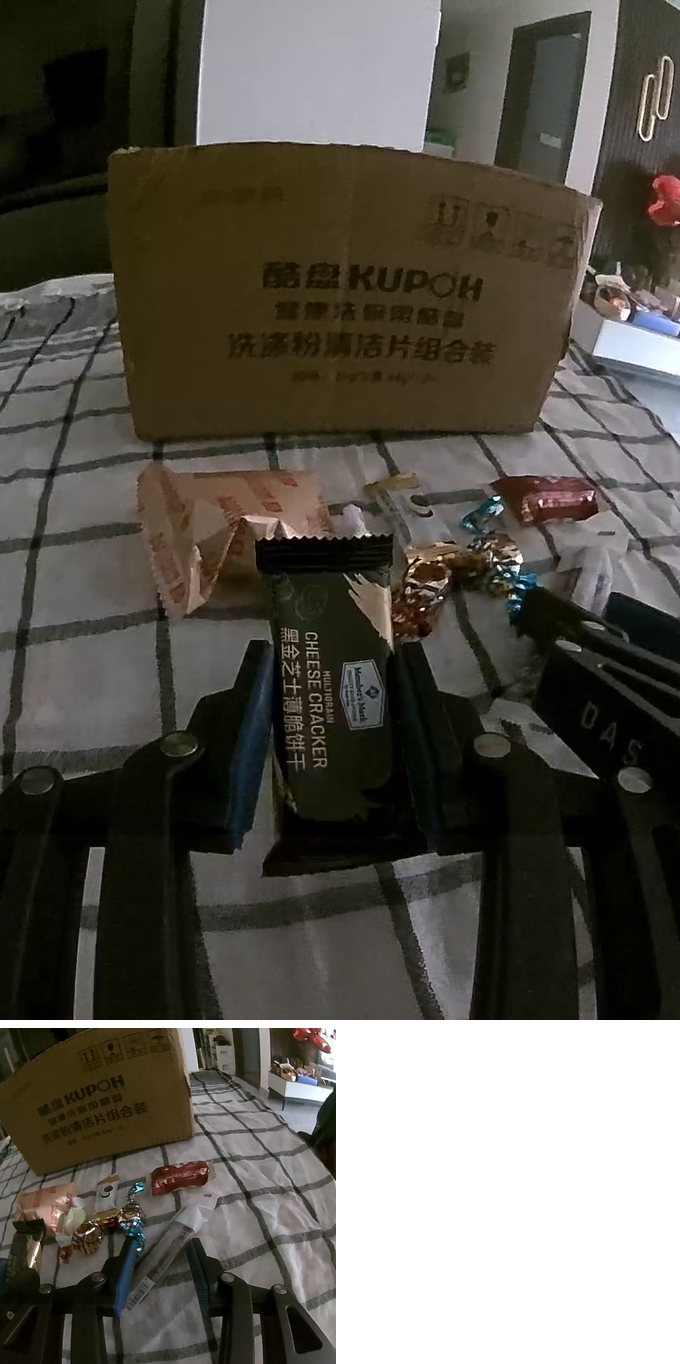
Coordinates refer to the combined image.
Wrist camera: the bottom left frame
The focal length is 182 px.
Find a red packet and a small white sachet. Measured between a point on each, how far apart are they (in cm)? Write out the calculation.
Red packet: pixel (180, 1178), depth ≈ 15.4 cm
Small white sachet: pixel (107, 1194), depth ≈ 16.3 cm
Offset in the image plane ≈ 6.8 cm
Depth offset = 16.3 - 15.4 = 0.9 cm
Total distance = √(offset in the image plane² + depth offset²) = √(6.8² + 0.9²) = 6.9 cm
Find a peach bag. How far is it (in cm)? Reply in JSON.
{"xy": [45, 1203], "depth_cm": 14.8}
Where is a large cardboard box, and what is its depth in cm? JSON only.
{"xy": [101, 1103], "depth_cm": 16.1}
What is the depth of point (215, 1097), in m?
0.290
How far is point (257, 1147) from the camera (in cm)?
18.2
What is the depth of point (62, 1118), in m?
0.165
